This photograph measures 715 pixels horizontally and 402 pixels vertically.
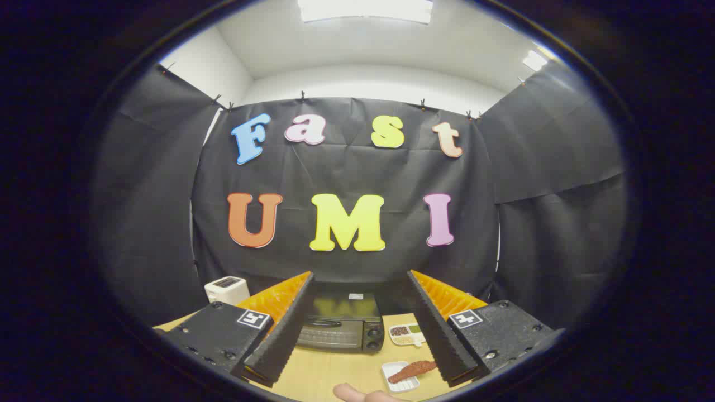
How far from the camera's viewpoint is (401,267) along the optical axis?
2.651 feet

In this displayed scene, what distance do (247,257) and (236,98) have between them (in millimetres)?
1667

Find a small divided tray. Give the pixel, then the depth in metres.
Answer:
(408, 334), 0.523 metres

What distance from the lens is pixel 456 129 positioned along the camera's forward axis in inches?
40.04

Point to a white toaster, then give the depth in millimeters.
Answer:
[226,290], 508 millimeters

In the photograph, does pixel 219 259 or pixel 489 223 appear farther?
pixel 489 223

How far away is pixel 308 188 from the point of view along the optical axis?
34.18 inches

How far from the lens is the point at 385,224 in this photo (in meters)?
0.858

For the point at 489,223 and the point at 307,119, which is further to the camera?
the point at 307,119

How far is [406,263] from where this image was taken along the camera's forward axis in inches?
32.01

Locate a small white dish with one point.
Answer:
(408, 385)

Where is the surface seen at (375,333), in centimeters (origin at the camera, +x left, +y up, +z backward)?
(-3.5, -37.5, -36.9)

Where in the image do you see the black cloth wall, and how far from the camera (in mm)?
(346, 167), 914 mm

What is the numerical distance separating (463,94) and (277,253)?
81.83 inches

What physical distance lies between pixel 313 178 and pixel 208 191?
656 millimetres

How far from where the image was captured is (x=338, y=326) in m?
0.375

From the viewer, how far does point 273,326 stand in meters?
0.067

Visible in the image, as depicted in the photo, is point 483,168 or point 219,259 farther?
point 483,168

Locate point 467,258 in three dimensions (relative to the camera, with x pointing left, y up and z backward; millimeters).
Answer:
(-567, -308, -836)

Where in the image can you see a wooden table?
[329,371]

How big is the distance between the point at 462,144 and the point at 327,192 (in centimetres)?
90.7

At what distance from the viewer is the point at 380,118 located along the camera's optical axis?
3.260ft

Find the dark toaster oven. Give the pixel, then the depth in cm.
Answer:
(338,326), 37.4 cm
